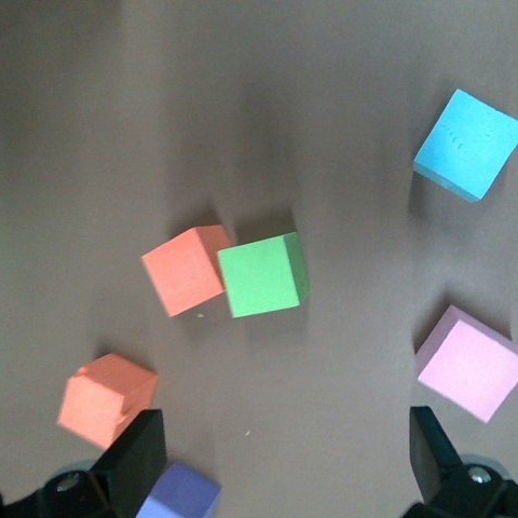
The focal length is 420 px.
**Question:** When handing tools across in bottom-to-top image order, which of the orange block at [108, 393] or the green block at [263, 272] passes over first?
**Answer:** The orange block.

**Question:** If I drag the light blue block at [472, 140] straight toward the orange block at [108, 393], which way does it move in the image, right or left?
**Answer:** Left.

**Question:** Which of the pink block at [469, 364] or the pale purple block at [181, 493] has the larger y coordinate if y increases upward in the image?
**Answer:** The pink block.

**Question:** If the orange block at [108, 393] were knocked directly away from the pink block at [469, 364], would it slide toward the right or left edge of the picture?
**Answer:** Left.

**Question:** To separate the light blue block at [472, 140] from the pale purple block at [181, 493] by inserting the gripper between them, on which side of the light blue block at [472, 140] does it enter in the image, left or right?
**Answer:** Left.

